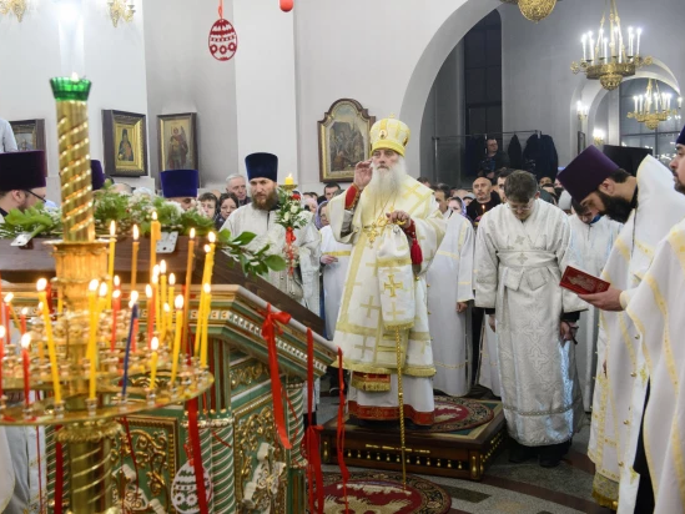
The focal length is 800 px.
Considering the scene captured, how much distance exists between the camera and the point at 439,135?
61.9 feet

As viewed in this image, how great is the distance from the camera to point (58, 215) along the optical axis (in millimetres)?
2291

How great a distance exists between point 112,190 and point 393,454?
10.0 ft

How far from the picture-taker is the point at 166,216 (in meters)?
2.18

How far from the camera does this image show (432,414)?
4.92m

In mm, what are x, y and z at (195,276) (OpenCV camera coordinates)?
(-378, 50, 2040)

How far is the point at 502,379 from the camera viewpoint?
5.20 m

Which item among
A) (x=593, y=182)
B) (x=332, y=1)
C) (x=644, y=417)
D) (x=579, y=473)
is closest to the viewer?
(x=644, y=417)

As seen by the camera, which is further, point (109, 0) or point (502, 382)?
point (109, 0)

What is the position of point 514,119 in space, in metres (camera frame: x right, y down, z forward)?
(4.02, -3.22, 18.71)

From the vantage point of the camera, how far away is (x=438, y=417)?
5303mm

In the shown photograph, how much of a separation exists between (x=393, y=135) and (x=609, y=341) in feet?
6.38

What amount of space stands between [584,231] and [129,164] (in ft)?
21.2

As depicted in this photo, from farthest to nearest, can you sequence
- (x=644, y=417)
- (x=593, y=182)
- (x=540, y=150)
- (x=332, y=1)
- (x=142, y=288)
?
(x=540, y=150) → (x=332, y=1) → (x=593, y=182) → (x=644, y=417) → (x=142, y=288)

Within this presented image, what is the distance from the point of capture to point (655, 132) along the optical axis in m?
23.6

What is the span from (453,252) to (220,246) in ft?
15.4

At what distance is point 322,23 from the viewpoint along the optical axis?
11.8 meters

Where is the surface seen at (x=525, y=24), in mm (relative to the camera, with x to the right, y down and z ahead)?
(4159, -5279, 18163)

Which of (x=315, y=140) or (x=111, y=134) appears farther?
(x=315, y=140)

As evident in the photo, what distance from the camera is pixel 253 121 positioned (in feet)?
39.5

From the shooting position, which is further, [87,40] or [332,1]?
[332,1]

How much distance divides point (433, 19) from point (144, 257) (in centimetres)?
987

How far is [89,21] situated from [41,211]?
26.9 feet
